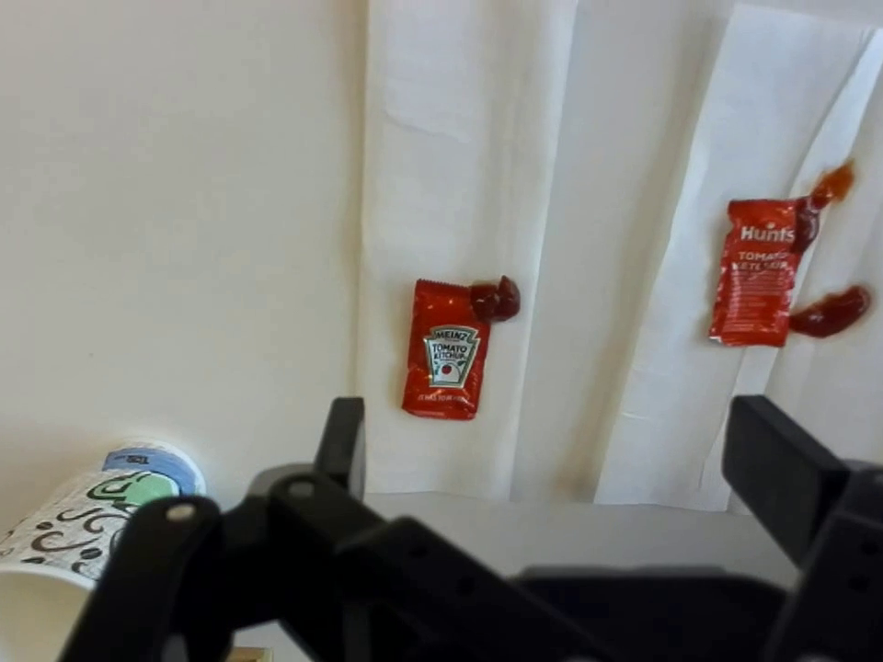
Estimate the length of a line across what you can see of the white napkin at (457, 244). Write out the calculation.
Real size ≈ 8.0 cm
Endpoints: (362, 240), (540, 249)
Apparent size = √((540 − 362)² + (249 − 240)²) = 178 px
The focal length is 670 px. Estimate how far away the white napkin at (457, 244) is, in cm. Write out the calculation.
Distance from the camera = focal length × real size / apparent size = 670 × 8.0 / 178 = 30.1 cm
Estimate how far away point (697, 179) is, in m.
0.293
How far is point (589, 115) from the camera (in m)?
0.285
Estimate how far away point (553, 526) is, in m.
0.361
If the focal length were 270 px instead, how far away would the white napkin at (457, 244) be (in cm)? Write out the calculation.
Distance from the camera = focal length × real size / apparent size = 270 × 8.0 / 178 = 12.1 cm
